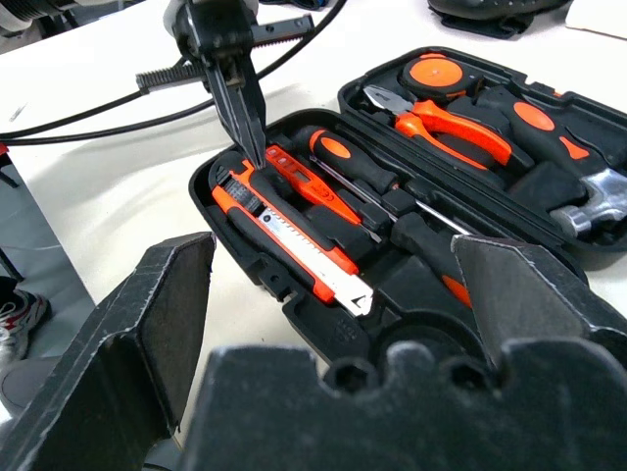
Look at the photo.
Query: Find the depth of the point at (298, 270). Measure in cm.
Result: 23 centimeters
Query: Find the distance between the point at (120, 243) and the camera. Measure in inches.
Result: 11 inches
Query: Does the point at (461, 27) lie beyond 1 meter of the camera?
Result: No
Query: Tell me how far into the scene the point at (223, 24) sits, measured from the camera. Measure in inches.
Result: 9 inches
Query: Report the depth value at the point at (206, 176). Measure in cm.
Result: 29 centimeters
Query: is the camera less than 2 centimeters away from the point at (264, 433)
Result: No
